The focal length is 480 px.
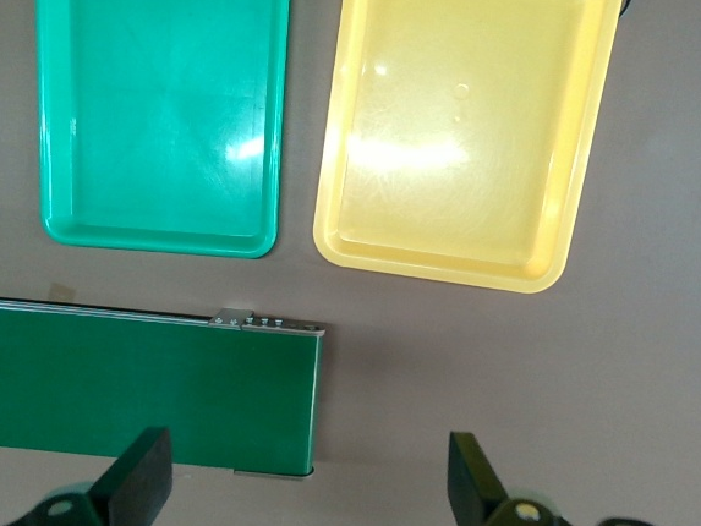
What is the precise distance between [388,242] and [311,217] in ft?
0.290

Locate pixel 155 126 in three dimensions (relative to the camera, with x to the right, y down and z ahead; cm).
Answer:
(-20.9, -14.7, 50.6)

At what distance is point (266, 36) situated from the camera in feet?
1.612

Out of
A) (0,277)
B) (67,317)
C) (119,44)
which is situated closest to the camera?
(67,317)

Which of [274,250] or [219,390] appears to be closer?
[219,390]

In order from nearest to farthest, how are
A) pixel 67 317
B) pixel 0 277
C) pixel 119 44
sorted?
pixel 67 317, pixel 119 44, pixel 0 277

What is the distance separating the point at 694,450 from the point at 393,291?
0.400 metres

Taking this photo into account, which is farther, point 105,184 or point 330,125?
point 105,184

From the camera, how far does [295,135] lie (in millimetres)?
505

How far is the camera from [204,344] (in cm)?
46.6

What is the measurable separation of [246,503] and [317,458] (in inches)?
4.20

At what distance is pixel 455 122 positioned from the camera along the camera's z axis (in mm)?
499

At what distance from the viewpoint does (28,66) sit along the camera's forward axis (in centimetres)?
50.0

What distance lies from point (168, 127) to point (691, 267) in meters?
0.589

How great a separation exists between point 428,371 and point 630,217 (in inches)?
10.87

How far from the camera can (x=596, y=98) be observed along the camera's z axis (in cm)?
46.7

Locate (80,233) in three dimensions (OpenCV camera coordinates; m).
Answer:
(-0.294, -0.033, 0.508)

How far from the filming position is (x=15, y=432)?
0.482m

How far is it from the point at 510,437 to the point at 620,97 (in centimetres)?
39.2

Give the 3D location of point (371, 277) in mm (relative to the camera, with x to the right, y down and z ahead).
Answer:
(23, 16, 525)

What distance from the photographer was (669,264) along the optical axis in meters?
0.518

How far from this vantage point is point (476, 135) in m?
0.501

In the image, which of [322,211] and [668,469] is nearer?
[322,211]
